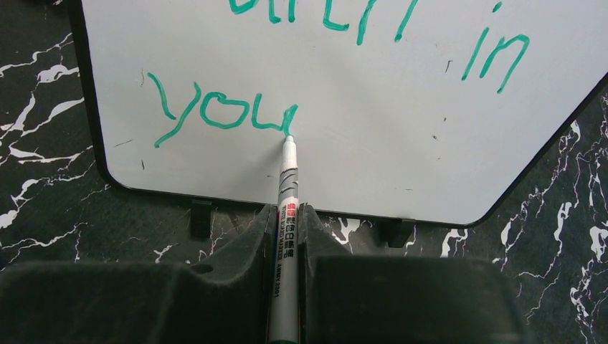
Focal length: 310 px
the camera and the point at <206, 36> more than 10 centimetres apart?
yes
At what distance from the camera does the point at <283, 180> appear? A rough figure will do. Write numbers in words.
sixteen centimetres
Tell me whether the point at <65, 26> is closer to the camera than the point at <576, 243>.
yes
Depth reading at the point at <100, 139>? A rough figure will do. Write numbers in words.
eighteen centimetres
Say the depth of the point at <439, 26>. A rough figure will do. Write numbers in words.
sixteen centimetres
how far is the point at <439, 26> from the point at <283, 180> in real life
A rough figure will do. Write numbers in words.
eleven centimetres
